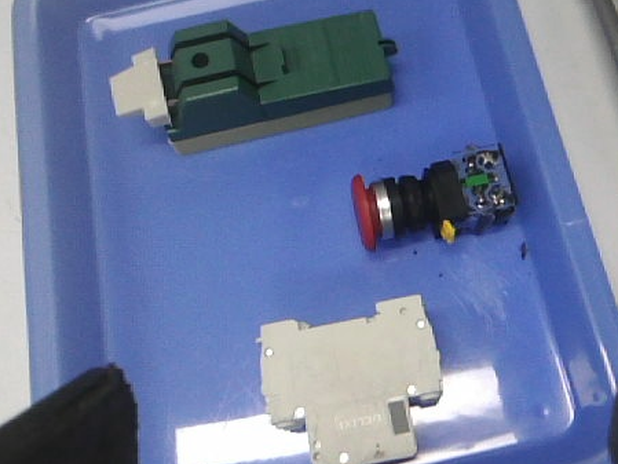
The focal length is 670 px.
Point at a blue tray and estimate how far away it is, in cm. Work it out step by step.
Pixel: (163, 254)
Edges: (28, 291), (568, 168)
Size in the image = sqrt((568 - 28)^2 + (291 - 168)^2) = 554 px
Real size ≈ 26.0 cm
Distance from the camera = focal length * real size / size in the image = 670 * 26.0 / 554 = 31.4 cm
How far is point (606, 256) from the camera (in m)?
0.338
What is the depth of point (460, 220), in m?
0.317
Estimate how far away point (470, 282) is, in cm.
33.3
